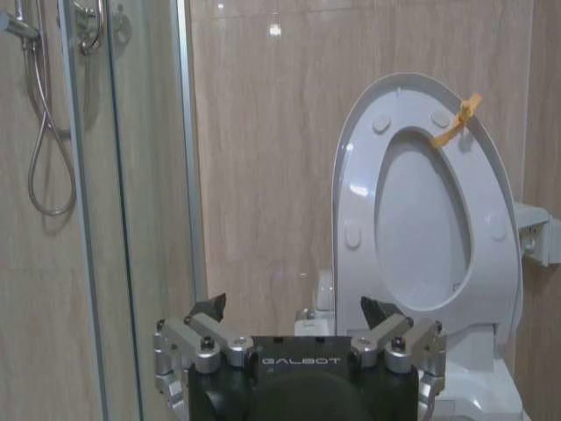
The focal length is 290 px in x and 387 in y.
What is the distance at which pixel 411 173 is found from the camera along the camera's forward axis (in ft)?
2.175

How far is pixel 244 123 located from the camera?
925 mm

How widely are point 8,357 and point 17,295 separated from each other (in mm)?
177

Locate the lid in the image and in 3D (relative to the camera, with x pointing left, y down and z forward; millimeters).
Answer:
(351,202), at (-141, -23, 617)

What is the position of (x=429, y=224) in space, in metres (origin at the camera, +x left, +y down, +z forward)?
(-0.329, 0.013, 0.656)

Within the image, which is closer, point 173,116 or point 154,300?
point 154,300

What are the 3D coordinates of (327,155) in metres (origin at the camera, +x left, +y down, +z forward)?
(-0.133, -0.147, 0.929)

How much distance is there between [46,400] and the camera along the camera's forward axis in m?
1.040

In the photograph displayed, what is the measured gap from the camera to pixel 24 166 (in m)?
0.972

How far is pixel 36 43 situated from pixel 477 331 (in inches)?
54.11

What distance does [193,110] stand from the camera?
3.012ft

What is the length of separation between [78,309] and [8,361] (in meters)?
0.299

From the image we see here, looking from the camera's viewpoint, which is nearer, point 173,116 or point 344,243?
point 344,243

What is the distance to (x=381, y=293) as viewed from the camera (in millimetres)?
597

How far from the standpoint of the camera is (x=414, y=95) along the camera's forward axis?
25.89 inches

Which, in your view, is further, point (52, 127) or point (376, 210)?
point (52, 127)

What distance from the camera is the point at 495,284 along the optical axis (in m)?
0.581

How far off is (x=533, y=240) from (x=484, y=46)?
0.466 metres
